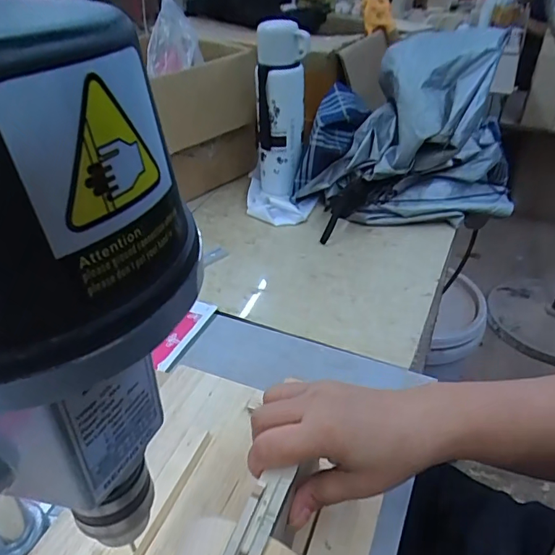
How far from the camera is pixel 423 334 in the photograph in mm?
548

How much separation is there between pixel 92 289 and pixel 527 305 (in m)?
1.743

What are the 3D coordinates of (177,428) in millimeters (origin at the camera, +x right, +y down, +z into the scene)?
(-83, 126, 395)

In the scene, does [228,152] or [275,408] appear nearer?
[275,408]

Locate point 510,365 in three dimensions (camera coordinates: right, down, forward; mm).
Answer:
(694, 262, 1408)

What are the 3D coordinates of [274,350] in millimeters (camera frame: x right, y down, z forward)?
(-4, 80, 515)

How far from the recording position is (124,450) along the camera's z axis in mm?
167

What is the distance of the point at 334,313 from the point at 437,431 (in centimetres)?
28.8

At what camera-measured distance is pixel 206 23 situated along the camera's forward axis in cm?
92.5

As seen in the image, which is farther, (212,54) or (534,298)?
(534,298)

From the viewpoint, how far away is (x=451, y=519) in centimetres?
42.8

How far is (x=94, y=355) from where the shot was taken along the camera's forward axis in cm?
10.2

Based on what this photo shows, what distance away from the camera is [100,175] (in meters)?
0.095

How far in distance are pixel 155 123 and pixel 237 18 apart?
33.00 inches

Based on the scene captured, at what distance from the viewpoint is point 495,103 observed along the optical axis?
1.855 m

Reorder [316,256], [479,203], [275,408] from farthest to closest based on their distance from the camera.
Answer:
[479,203], [316,256], [275,408]

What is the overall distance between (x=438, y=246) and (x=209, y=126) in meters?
0.413

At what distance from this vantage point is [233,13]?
838 millimetres

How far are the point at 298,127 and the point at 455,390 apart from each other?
53.3cm

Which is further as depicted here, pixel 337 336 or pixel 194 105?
pixel 194 105

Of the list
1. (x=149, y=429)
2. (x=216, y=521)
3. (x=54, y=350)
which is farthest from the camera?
(x=216, y=521)

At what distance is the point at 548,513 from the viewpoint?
17.12 inches

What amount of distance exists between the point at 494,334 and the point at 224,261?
1196 mm
